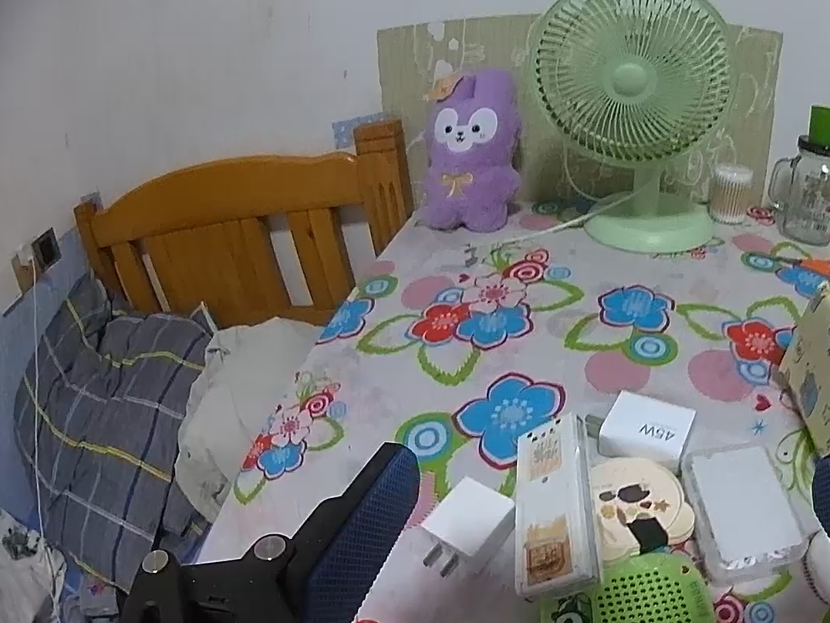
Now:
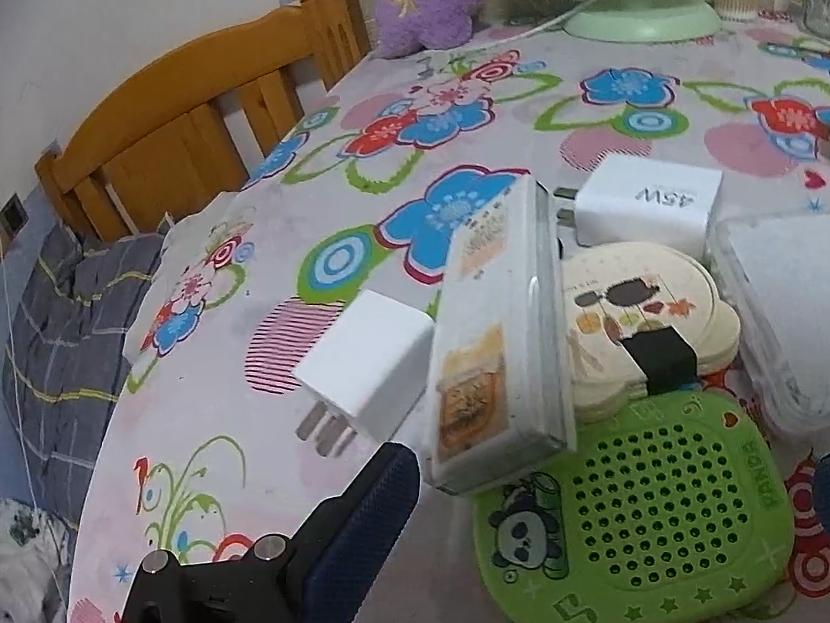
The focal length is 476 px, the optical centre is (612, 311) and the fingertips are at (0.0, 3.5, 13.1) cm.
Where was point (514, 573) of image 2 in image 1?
out of view
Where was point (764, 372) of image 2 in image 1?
[706, 544]
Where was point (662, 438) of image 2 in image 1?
[647, 578]
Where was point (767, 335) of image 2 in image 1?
[708, 525]
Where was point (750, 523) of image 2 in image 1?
out of view
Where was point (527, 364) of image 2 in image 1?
[581, 541]
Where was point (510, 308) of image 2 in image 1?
[570, 508]
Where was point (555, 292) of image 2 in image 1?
[590, 493]
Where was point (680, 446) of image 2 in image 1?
[656, 582]
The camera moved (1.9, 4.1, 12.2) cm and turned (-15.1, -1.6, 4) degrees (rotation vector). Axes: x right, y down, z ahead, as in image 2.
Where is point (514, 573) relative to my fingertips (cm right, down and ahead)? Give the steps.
Match in image 1: out of view, so can't triangulate
Depth by eye ≈ 11.3 cm
Right of the camera ≈ -2.7 cm
Down from the camera ≈ 7.1 cm
Offset = (right, down, depth) - fingertips = (-2.7, 7.1, 11.3) - (0.0, 3.5, 13.1) = (-2.7, 3.6, -1.8) cm
Between the fingers? no
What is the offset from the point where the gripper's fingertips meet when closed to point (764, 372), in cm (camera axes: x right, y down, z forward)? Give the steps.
Match in image 1: (706, 544)
Lens distortion: too large to triangulate
Depth by eye ≈ 13.8 cm
Right of the camera ≈ 4.6 cm
Down from the camera ≈ 1.8 cm
Offset = (right, down, depth) - fingertips = (4.6, 1.8, 13.8) - (0.0, 3.5, 13.1) = (4.6, -1.7, 0.7) cm
Between the fingers? maybe
